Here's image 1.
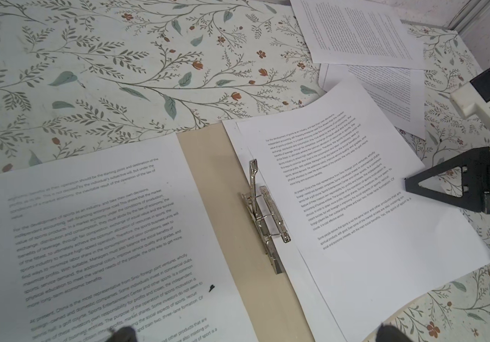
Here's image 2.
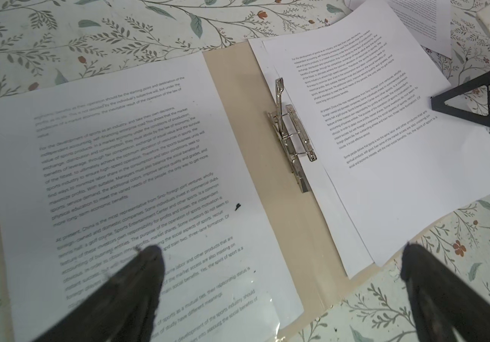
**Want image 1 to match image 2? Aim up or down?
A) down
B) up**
A

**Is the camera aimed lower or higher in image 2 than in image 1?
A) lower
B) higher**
A

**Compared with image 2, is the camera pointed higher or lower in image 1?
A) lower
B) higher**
B

